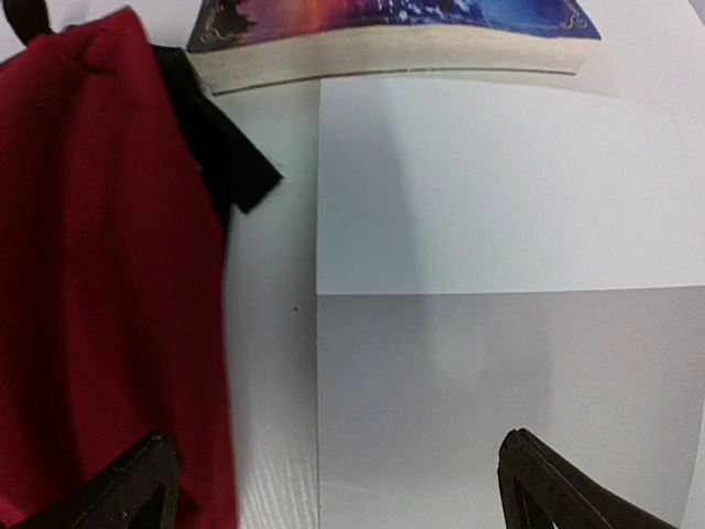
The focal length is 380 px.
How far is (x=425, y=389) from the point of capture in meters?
0.160

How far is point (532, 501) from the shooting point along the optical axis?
73 mm

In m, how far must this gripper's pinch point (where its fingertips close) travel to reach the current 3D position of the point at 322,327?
0.077

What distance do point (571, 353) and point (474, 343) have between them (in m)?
0.051

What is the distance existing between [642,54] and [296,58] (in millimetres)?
230

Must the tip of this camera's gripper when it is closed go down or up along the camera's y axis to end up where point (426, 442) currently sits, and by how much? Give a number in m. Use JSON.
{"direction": "down", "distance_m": 0.029}

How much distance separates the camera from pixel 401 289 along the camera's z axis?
0.166 metres

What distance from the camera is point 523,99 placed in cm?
17.4

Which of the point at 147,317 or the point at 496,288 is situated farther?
the point at 496,288

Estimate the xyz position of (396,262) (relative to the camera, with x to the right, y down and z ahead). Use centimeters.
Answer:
(2.3, -0.1, 16.8)

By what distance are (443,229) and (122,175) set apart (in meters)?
0.143

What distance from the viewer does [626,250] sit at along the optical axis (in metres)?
0.161

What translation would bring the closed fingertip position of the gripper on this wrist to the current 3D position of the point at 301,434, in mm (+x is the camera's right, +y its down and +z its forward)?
(-22, 26, 67)

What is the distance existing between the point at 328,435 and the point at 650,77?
0.950 feet

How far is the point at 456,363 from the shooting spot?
0.160 metres

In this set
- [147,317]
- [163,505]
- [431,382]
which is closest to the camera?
[163,505]

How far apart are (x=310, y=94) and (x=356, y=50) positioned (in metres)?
0.034

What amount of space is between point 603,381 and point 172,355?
20.0 centimetres

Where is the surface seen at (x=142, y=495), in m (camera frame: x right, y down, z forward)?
(-0.049, 0.056, 0.071)

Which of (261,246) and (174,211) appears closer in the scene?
(174,211)

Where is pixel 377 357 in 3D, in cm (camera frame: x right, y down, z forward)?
(1.4, 4.0, 16.3)

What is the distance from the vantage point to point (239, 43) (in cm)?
15.2

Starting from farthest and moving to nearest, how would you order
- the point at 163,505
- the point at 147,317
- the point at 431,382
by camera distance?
the point at 431,382
the point at 147,317
the point at 163,505

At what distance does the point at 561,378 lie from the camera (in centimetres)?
15.6

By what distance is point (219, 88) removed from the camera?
0.595ft

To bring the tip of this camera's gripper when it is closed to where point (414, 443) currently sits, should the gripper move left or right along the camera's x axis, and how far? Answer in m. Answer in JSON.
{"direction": "right", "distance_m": 0.029}
